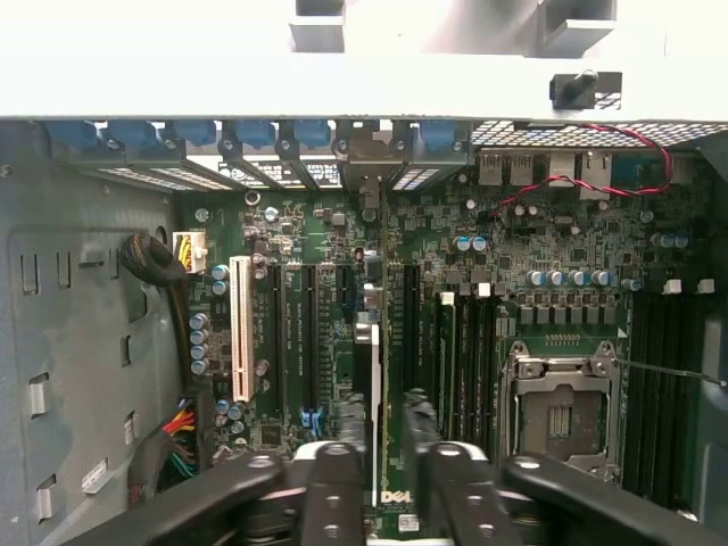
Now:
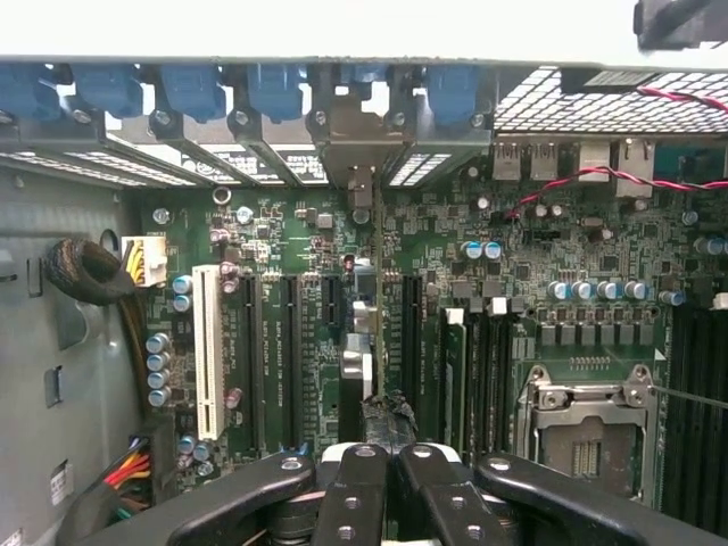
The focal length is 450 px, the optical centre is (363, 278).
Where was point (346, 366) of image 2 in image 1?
[358, 335]
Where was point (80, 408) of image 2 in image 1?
[142, 371]
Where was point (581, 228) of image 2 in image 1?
[555, 225]
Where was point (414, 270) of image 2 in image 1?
[413, 260]
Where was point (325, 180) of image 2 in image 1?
[339, 185]
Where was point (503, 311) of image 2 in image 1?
[487, 294]
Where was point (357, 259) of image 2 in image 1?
[366, 251]
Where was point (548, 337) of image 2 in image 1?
[527, 317]
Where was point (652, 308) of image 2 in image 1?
[615, 293]
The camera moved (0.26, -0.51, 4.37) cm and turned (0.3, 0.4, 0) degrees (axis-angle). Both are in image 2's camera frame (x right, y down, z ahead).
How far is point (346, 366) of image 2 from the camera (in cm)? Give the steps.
Same point in image 1: (358, 335)
Lens distortion: small
With the camera's turn undone = (358, 335) rotated by (-0.3, -0.4, 0) degrees = (355, 337)
Parallax in y = 337 − 366 = -29 px
Pixels from centre = 337 − 278 = 59 px
Depth = (focal length × move down − pixels from centre × move ahead) / parallax = (450 × (-0.51) − 59 × 4.37) / (-29) = (-229.5 − 257.83) / (-29) = -487.33 / (-29) = 16.8 cm
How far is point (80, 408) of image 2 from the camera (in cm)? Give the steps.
Same point in image 1: (142, 371)
Lens distortion: small
With the camera's turn undone = (142, 371) rotated by (-0.3, -0.4, 0) degrees = (138, 374)
Parallax in x = 138 − 80 = 58 px
Pixels from centre = 138 − 363 = -225 px
Depth = (focal length × move right − pixels from centre × move ahead) / parallax = (450 × 0.26 − (-225) × 4.37) / 58 = (117 − (-983.25)) / 58 = 1100.25 / 58 = 19.0 cm
